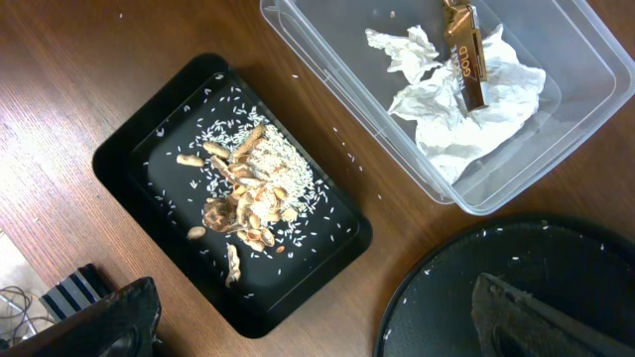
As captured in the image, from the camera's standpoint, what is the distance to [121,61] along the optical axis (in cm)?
37.6

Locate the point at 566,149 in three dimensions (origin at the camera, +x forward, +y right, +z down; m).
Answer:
(0.271, 0.211, -0.026)

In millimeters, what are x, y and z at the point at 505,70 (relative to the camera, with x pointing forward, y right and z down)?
(342, 200, -117)

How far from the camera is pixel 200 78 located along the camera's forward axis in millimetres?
358

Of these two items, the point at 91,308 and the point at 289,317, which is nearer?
the point at 91,308

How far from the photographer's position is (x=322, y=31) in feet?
1.199

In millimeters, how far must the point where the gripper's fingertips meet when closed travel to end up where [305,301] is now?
285

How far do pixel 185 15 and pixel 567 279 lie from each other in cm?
54.7

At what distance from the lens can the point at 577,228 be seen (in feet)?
1.217

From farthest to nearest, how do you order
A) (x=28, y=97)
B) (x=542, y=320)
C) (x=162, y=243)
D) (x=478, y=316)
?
1. (x=28, y=97)
2. (x=162, y=243)
3. (x=478, y=316)
4. (x=542, y=320)

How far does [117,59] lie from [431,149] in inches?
14.92

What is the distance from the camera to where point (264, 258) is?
0.377 m

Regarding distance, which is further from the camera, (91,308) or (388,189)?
(388,189)

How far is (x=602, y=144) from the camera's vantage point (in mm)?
374

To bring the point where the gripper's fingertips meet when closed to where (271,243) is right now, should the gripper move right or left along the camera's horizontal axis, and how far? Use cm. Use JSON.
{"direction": "left", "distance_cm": 5.4}

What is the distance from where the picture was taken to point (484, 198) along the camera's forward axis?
11.28 inches

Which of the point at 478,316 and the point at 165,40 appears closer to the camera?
the point at 478,316

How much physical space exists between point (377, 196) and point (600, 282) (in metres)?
0.283

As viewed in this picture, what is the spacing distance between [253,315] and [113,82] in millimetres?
321

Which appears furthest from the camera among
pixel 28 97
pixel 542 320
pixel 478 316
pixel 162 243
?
pixel 28 97

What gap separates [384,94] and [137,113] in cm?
26.8

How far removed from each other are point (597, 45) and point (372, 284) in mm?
317

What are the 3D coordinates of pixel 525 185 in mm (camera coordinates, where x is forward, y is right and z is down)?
(268, 173, 5)

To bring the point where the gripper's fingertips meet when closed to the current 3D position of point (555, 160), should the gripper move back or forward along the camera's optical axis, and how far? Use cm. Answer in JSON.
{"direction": "forward", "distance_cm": 17.4}

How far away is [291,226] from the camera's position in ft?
1.228

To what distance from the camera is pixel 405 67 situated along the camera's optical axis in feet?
1.147

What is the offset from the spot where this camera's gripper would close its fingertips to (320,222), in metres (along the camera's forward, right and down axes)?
(0.280, 0.004, 0.016)
